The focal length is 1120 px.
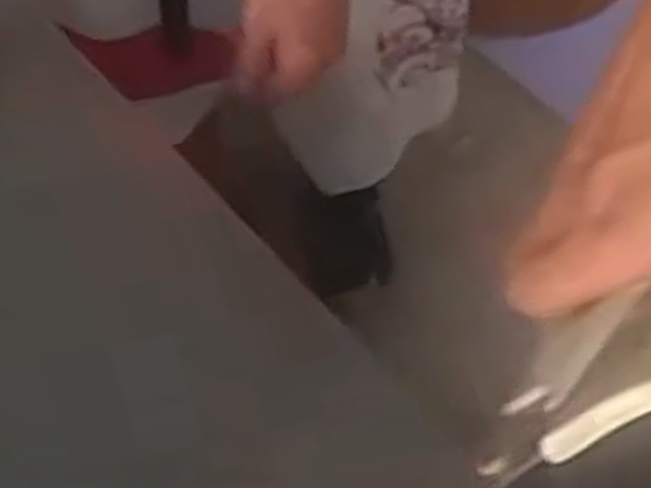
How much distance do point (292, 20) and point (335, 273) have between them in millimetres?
652

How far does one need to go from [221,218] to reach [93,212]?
7.5 centimetres

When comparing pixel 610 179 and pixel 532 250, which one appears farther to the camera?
pixel 532 250

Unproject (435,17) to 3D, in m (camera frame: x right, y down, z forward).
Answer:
(0.102, -0.212, 1.041)

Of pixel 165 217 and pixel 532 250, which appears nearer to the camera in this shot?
pixel 532 250

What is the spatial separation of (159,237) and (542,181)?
2.924 ft

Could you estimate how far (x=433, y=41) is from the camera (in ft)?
3.523

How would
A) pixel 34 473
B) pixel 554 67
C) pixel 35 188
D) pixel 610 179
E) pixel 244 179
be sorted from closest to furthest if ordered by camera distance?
1. pixel 610 179
2. pixel 34 473
3. pixel 35 188
4. pixel 244 179
5. pixel 554 67

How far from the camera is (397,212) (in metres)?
1.389

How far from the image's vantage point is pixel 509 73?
1595mm

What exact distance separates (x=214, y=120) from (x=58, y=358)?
0.662 m

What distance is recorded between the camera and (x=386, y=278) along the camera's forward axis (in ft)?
4.556

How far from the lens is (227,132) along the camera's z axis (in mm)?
1283

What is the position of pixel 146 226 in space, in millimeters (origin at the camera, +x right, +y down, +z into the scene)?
(-104, -11, 682)

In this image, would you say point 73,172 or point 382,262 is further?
point 382,262

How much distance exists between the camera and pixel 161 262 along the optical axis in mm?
669

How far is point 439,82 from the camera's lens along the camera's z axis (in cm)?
112.7

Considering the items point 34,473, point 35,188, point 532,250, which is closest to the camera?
point 532,250

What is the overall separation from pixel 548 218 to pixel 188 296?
0.336m

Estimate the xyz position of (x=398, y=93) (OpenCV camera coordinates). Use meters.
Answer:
(0.072, -0.149, 1.102)

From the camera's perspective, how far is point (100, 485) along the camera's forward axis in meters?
0.623

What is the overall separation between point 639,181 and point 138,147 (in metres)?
0.462

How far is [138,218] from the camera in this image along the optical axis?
0.686 m
